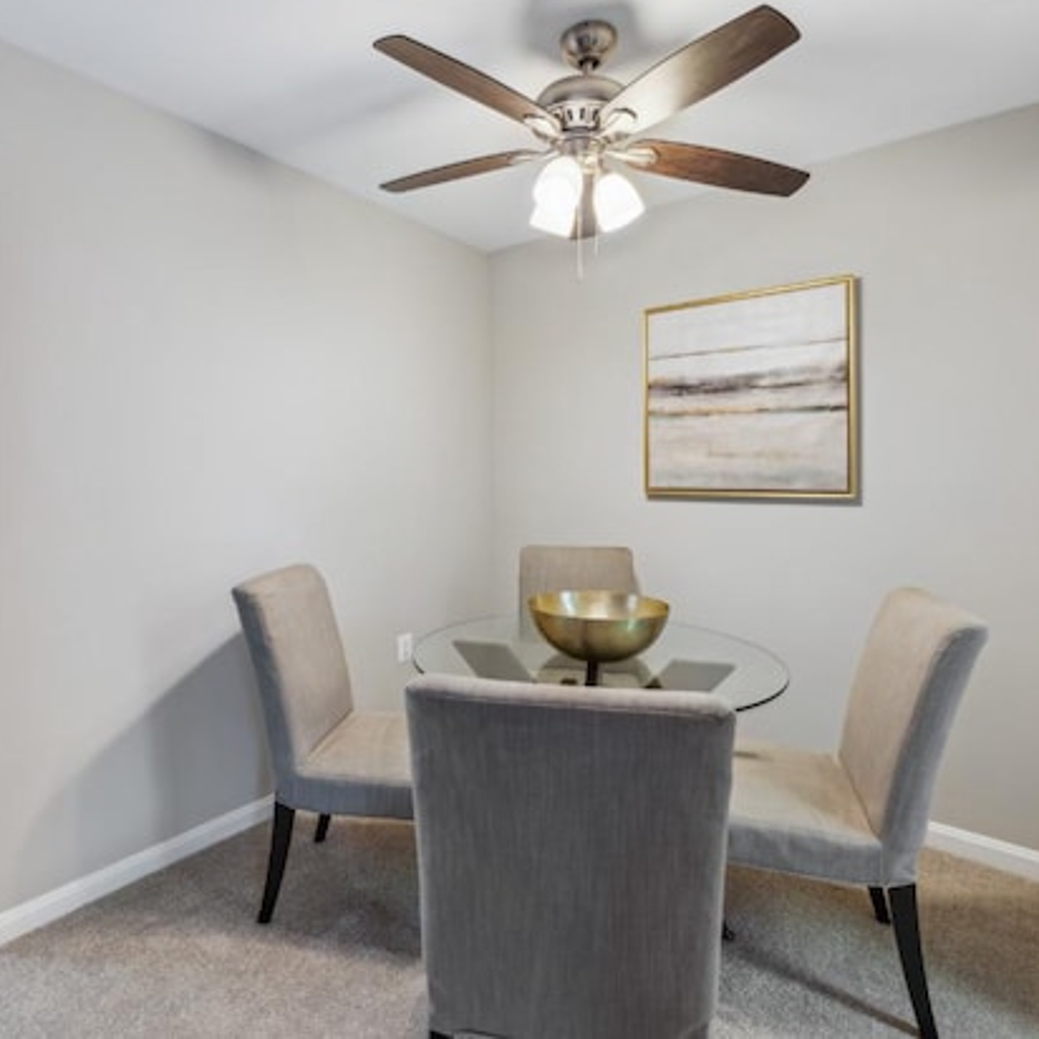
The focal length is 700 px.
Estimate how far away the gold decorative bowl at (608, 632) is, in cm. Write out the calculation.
Opposite edges: (529, 611), (670, 611)
True size ≈ 35.5 cm
Size in pixels = 670 - 529 = 141 px
Depth = focal length · true size / size in pixels = 700 · 35.5 / 141 = 176.2 cm
